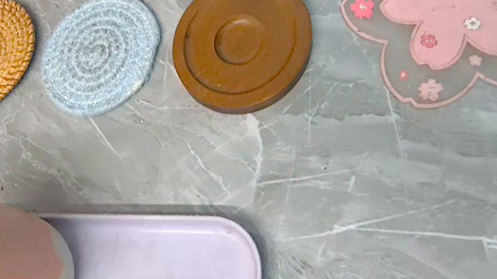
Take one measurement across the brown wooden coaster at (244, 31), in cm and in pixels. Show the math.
Real span: about 10.9 cm
Edge pixels: (173, 44), (311, 44)
Apparent span = 311 - 173 = 138 px
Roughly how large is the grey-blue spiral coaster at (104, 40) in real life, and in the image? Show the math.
Real span: about 10.7 cm
Edge pixels: (50, 96), (151, 13)
Apparent span = sqrt((151 - 50)^2 + (96 - 13)^2) = 131 px
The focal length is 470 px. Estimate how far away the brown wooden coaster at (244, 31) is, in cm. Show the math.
Depth = focal length * real span / apparent span = 470 * 10.9 / 138 = 37.1 cm
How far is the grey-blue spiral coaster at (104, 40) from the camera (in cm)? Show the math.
Depth = focal length * real span / apparent span = 470 * 10.7 / 131 = 38.4 cm
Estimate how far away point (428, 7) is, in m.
0.346
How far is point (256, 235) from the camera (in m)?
0.327
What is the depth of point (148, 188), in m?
0.357
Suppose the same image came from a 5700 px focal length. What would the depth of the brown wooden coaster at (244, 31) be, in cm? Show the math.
Depth = focal length * real span / apparent span = 5700 * 10.9 / 138 = 450.2 cm
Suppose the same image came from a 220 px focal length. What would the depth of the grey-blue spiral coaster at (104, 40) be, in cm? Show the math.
Depth = focal length * real span / apparent span = 220 * 10.7 / 131 = 18.0 cm
